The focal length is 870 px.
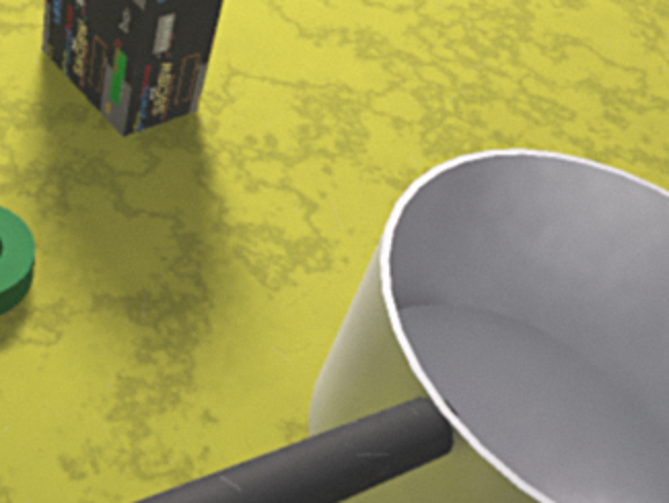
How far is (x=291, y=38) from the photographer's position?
0.641 m

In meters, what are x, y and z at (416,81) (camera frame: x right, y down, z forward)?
(0.059, -0.125, 0.649)

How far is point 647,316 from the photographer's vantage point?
0.469 m

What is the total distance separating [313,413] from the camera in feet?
1.368

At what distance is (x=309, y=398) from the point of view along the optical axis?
0.434 meters

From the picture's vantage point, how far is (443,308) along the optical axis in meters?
0.497

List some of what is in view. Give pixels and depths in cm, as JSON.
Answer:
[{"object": "pot", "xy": [554, 378], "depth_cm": 48.7}]

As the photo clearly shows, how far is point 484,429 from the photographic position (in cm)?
44.9

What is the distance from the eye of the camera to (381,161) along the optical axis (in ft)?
1.885

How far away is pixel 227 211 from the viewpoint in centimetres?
50.3
